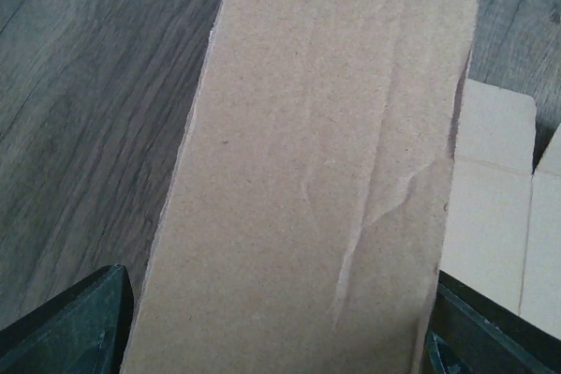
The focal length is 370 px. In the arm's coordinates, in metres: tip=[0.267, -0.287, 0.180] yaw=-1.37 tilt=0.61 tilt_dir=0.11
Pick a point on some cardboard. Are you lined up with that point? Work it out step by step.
Cardboard: at (295, 257)
Where the gripper would land if lowered straight down: (267, 286)
Offset right in the image ≈ 0.005 m
Offset up in the image ≈ 0.009 m
Image right, in the arm's axes = (cos(yaw), sin(yaw)) = (cos(-1.37), sin(-1.37)) = (0.199, -0.980)
Image up, in the arm's axes = (-sin(yaw), cos(yaw)) = (0.980, 0.199)
Move = offset right × image right + offset up × image up = 0.005 × (0.199, -0.980) + 0.009 × (0.980, 0.199) = (0.010, -0.003) m
New position = tip + move = (0.267, -0.287) + (0.010, -0.003) = (0.277, -0.290) m
Length of the move = √(0.010² + (-0.003)²) = 0.010 m
Lined up (within 0.02 m)? 0.010 < 0.02, so yes
